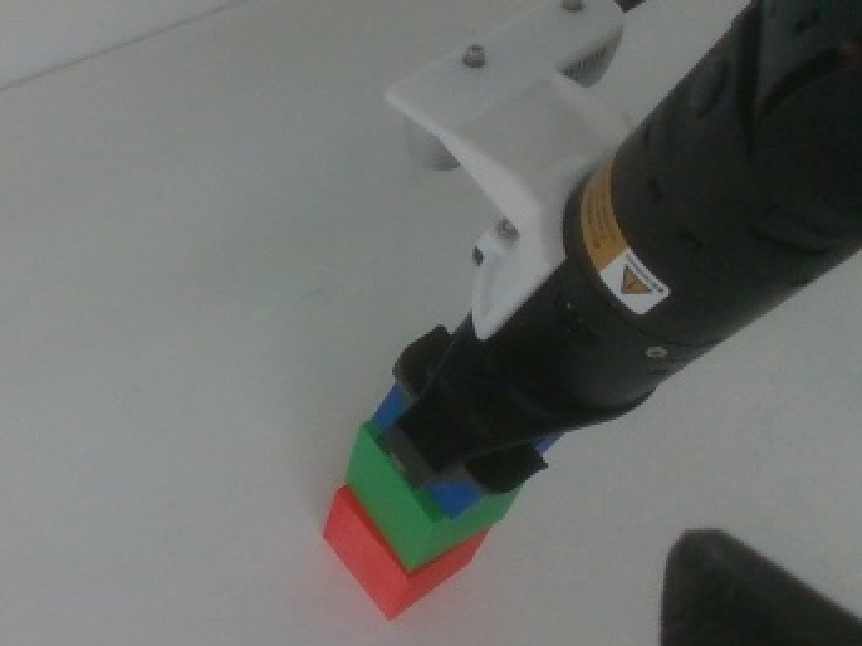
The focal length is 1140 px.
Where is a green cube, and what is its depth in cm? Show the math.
Position in the image: (418, 529)
Endpoints: (348, 477), (474, 535)
Size in pixels = √((474 - 348)² + (535 - 477)²) = 139 px
Actual size ≈ 5.5 cm
Distance = focal length · actual size / size in pixels = 1140 · 5.5 / 139 = 45.1 cm
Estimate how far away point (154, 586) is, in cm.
52.4
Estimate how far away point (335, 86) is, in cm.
72.5
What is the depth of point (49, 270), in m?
0.630
